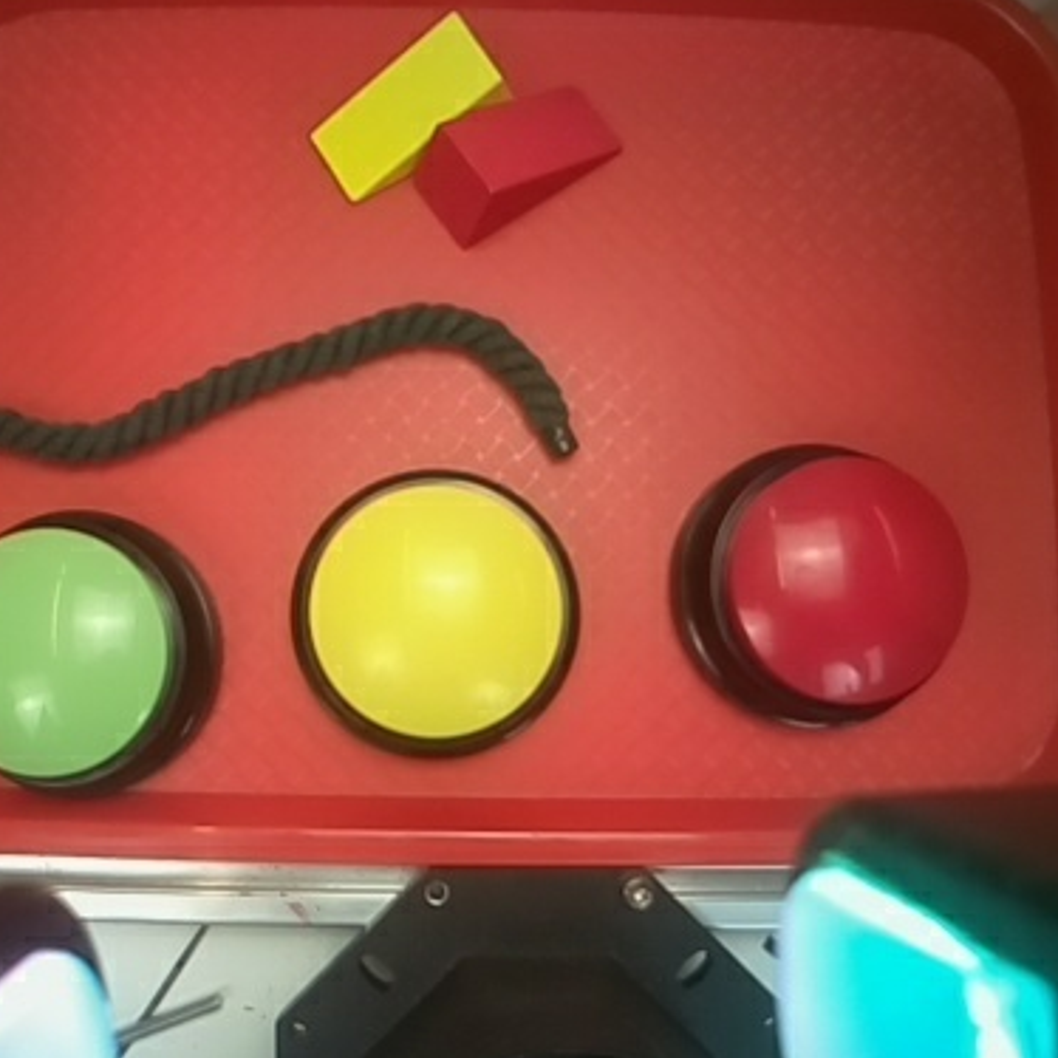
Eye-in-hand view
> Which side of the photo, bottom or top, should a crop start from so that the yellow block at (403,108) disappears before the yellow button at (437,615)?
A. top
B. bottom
A.
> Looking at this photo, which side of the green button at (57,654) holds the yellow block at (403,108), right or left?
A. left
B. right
B.
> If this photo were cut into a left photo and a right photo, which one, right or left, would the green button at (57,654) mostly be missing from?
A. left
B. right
B.
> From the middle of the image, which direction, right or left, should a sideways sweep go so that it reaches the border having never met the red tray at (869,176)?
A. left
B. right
A.
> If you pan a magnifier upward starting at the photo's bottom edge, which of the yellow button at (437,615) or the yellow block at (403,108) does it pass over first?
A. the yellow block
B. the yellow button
B.
